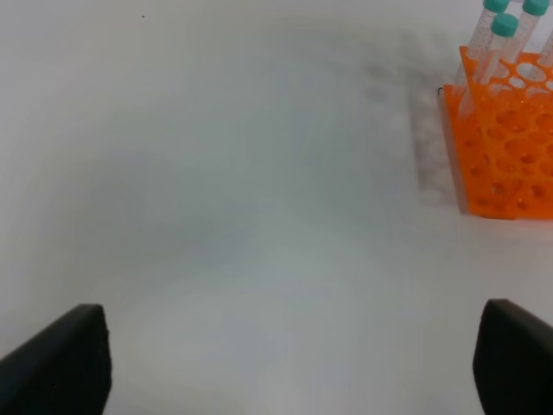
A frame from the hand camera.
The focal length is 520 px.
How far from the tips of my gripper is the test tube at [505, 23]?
The gap between the jaw tips and the test tube at [505, 23] is about 40.3 cm.
